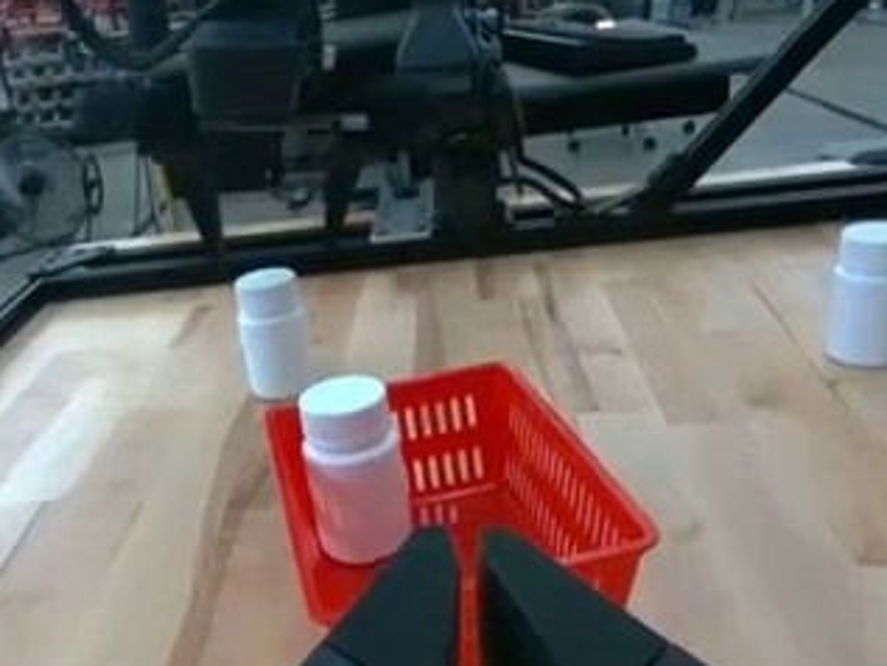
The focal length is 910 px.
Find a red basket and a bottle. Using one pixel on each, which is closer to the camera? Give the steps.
Red basket: at (502, 465), depth ≈ 42.3 cm
Bottle: at (359, 493), depth ≈ 37.1 cm
Comparison: 37.1 < 42.3
Closer: bottle
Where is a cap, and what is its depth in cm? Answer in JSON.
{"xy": [882, 244], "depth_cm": 47.2}
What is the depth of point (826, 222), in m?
0.712
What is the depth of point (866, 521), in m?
0.380
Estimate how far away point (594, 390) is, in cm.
50.9
